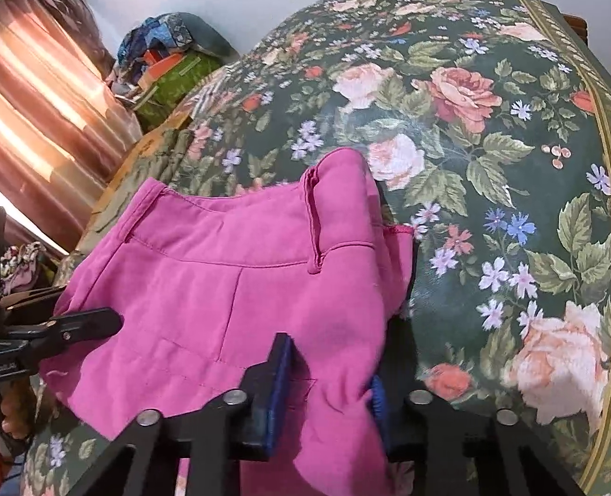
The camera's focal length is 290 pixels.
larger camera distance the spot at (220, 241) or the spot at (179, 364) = The spot at (220, 241)
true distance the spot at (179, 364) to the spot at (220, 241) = 74 millimetres
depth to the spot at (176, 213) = 186 millimetres
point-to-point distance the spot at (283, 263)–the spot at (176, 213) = 98 millimetres
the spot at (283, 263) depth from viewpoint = 138 millimetres
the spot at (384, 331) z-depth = 96 millimetres
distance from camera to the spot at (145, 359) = 133 millimetres
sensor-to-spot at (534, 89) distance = 119 millimetres
